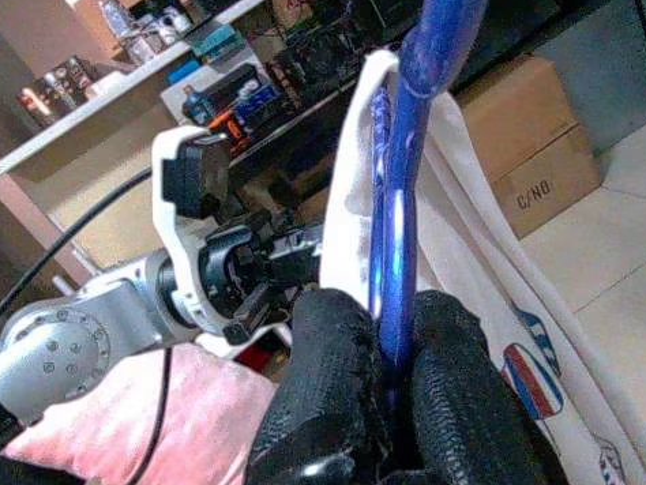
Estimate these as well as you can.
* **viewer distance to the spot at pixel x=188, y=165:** 29.7 cm
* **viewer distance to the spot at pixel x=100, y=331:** 31.6 cm
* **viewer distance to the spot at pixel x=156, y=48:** 151.3 cm
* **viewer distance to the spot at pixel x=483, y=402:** 6.5 cm
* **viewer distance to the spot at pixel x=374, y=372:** 7.0 cm
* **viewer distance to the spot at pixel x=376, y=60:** 15.1 cm
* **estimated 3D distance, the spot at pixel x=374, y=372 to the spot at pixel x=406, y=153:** 3.0 cm
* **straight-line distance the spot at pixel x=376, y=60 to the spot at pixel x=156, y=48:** 151.4 cm
